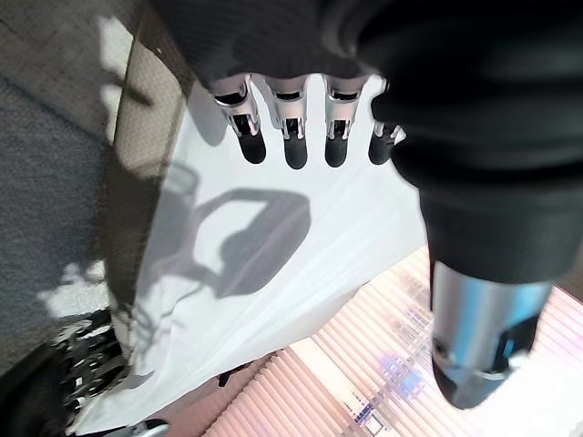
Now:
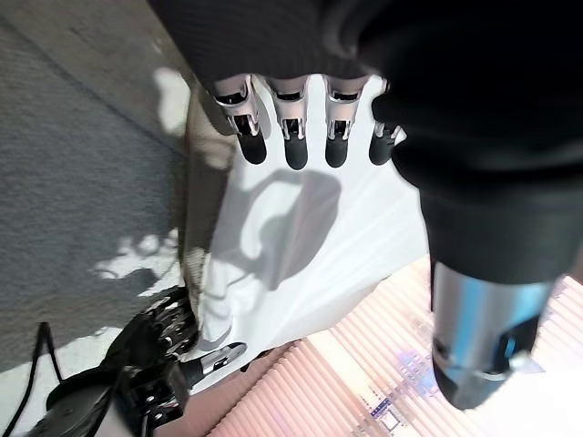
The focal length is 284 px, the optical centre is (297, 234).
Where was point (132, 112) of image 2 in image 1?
[72, 112]
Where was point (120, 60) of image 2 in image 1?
[54, 53]
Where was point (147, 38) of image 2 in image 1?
[86, 29]
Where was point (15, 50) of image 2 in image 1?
out of view
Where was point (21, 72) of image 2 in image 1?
out of view
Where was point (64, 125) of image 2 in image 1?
out of view
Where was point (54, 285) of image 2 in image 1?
out of view
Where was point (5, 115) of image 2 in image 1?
out of view
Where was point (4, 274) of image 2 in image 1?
out of view
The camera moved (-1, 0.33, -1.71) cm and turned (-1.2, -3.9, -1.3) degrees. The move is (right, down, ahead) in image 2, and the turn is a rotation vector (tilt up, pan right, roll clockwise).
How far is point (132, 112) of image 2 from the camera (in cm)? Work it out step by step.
In image 1: (72, 112)
Lens distortion: small
With the camera's turn undone = (72, 112) rotated by (1.2, 3.9, 1.3) degrees = (103, 106)
Shift in x = 103 − 132 = -29 px
Pixels from centre = 103 − 297 = -194 px
Depth = (focal length × move right − pixels from centre × move ahead) ÷ shift = (284 × (-1) − (-194) × (-1.71)) ÷ (-29) = (-284 − 331.74) ÷ (-29) = -615.74 ÷ (-29) = 21.2 cm
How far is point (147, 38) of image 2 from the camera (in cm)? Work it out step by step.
In image 1: (86, 29)
Lens distortion: small
With the camera's turn undone = (86, 29) rotated by (1.2, 3.9, 1.3) degrees = (116, 25)
Shift in x = 116 − 147 = -31 px
Pixels from centre = 116 − 297 = -181 px
Depth = (focal length × move right − pixels from centre × move ahead) ÷ shift = (284 × (-1) − (-181) × (-1.71)) ÷ (-31) = (-284 − 309.51) ÷ (-31) = -593.51 ÷ (-31) = 19.1 cm
